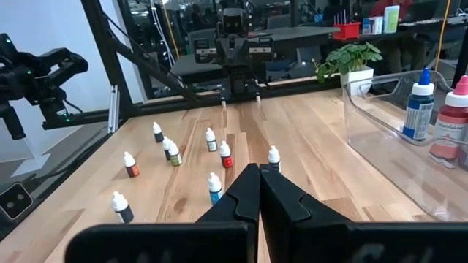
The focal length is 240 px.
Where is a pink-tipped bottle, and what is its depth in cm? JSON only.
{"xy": [452, 117], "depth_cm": 33.0}
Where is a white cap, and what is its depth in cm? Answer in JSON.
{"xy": [224, 150], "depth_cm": 41.3}
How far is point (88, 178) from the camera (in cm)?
45.6
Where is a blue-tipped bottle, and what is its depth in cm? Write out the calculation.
Position in the image: (420, 105)
Opposite edges: (413, 139), (427, 69)
Apparent size = √((427 − 413)² + (139 − 69)²) = 71 px
Physical size ≈ 11.9 cm
Depth = focal length × physical size / apparent size = 240 × 11.9 / 71 = 40.2 cm
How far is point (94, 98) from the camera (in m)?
2.892
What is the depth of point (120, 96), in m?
0.725
